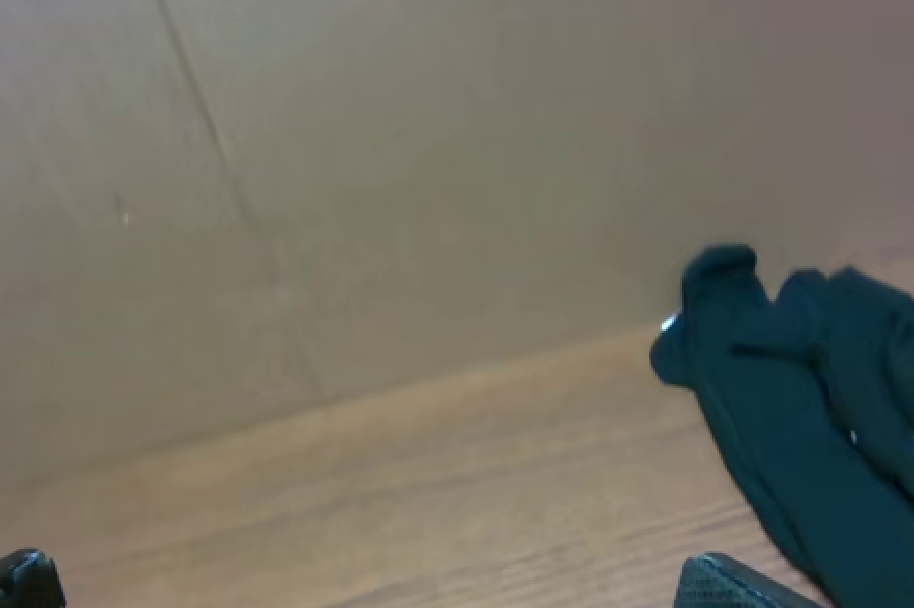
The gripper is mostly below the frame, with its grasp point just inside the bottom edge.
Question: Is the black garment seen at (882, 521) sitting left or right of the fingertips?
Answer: For the black garment seen at (882, 521), it's right.

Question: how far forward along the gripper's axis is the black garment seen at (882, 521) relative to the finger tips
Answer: Approx. 7 in.

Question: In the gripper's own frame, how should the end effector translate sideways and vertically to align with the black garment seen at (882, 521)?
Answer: You'd move 10 in right and 6 in down.

